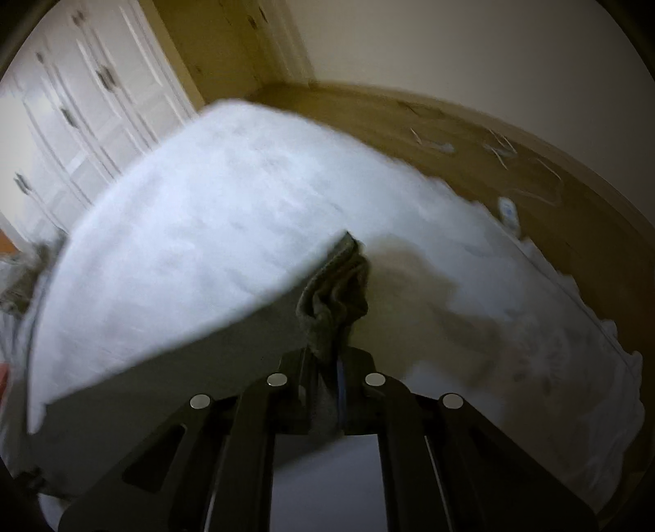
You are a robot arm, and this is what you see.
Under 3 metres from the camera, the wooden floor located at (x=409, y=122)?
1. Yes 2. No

1.

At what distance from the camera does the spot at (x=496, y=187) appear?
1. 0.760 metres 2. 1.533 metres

1.

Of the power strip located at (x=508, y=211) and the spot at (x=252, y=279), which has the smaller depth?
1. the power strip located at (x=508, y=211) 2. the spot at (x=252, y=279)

2.

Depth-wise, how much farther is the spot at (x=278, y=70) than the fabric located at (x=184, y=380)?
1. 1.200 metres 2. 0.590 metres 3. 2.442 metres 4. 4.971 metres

3.

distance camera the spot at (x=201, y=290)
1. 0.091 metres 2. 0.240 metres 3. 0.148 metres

2.

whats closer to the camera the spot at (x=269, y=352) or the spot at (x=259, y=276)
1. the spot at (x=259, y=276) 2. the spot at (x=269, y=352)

2.

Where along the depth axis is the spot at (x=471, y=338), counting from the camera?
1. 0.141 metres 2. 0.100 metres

1.

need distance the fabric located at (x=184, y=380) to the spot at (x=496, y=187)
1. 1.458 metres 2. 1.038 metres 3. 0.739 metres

2.

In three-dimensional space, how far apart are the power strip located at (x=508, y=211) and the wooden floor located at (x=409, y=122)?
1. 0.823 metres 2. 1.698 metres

1.

